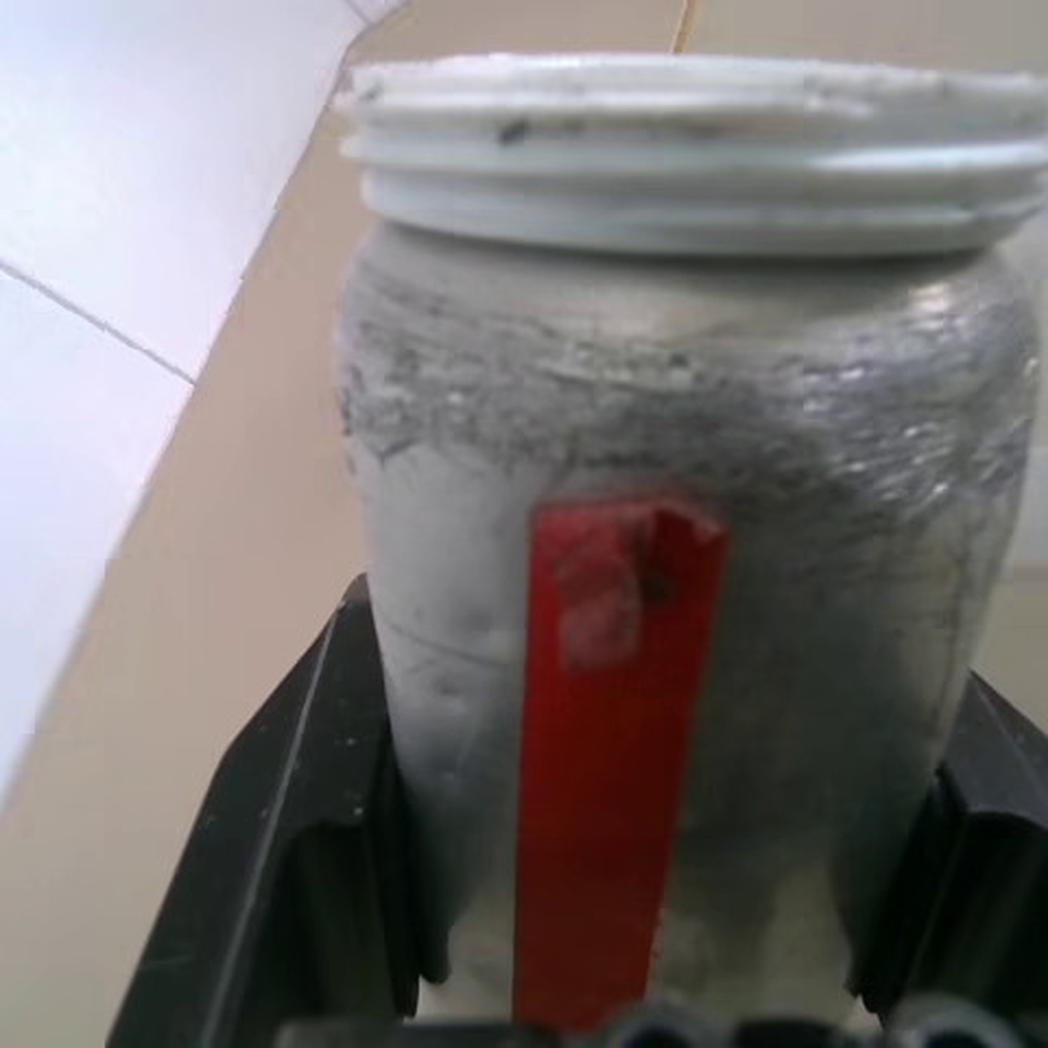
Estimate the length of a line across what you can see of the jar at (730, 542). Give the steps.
Physical size ≈ 4.3 cm
Opposite edges: (368, 536), (1003, 548)
Size in pixels = √((1003 - 368)² + (548 - 536)²) = 635 px
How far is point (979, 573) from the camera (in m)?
0.06
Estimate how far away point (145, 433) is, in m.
0.59
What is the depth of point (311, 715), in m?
0.07
